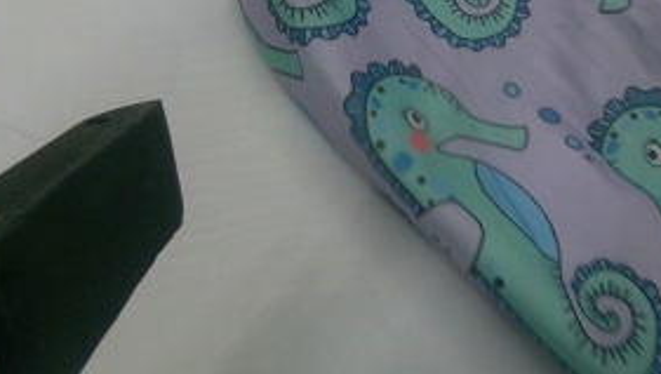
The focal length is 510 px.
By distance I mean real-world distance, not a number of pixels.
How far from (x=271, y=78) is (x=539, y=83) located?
3.99 inches

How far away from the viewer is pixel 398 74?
0.172m

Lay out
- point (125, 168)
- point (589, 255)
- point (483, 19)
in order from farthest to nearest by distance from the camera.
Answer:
point (483, 19) > point (589, 255) > point (125, 168)

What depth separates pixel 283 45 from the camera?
0.586 ft

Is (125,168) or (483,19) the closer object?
(125,168)

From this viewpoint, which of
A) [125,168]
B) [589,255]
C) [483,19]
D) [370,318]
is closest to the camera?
[125,168]

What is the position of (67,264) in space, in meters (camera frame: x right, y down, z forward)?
(-0.033, 0.010, 0.069)

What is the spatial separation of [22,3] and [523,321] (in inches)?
8.71

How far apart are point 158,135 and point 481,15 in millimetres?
144

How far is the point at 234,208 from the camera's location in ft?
0.590

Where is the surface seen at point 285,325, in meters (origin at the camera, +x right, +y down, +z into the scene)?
(-0.013, 0.043, 0.164)

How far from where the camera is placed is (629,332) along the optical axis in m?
0.132

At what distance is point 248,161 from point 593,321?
123mm

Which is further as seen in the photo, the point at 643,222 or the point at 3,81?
the point at 3,81

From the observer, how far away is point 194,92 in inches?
7.79

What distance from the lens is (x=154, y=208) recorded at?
0.085 metres

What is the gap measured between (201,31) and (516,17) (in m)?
0.124

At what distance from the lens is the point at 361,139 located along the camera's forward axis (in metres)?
0.159

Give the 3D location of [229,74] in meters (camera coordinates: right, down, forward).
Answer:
(-0.038, -0.044, 0.201)

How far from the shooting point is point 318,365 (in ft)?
0.522

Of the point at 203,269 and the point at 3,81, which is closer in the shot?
the point at 203,269

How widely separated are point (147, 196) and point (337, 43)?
0.333 feet

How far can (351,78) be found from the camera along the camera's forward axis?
162 millimetres
